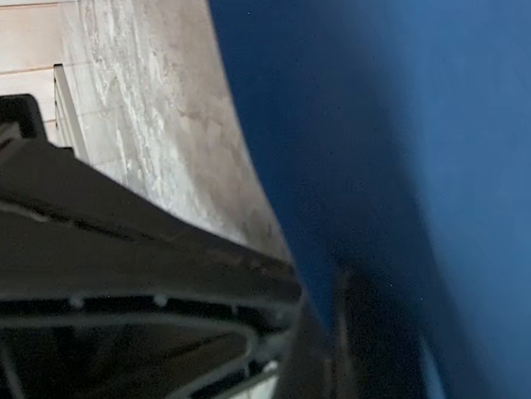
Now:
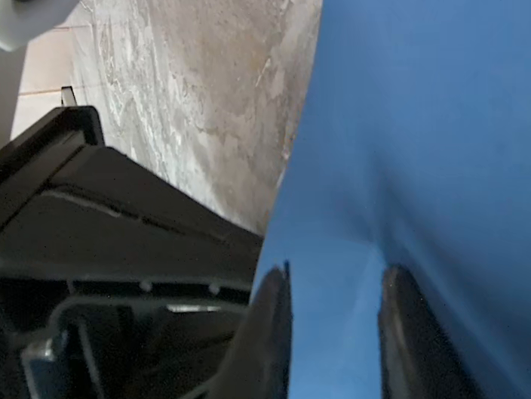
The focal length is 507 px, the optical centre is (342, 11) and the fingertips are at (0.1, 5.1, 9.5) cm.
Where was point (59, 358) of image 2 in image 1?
out of view
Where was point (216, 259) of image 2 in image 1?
[163, 266]
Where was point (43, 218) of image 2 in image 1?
out of view
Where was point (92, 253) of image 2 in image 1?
[8, 267]
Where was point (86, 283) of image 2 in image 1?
[0, 302]
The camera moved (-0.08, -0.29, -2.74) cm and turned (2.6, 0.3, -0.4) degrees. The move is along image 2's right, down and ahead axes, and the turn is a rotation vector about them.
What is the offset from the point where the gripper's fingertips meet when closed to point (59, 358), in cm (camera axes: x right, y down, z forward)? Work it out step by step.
Match in image 1: out of view, so can't triangulate
Depth: about 10.9 cm
Right of the camera: about -6.1 cm
Down from the camera: about 7.0 cm
From the fingertips = (right, down, depth) - fingertips = (-6.1, 7.0, 10.9) - (0.1, 5.1, 9.5) = (-6.2, 1.9, 1.4) cm
Between the fingers? no
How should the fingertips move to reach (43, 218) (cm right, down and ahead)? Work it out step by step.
Match in image 1: out of view, so can't triangulate
Depth: about 10.9 cm
Right of the camera: about -6.4 cm
Down from the camera: about 4.2 cm
From the fingertips = (right, down, depth) - fingertips = (-6.4, 4.2, 10.9) - (0.1, 5.1, 9.5) = (-6.5, -0.9, 1.4) cm
Between the fingers? no
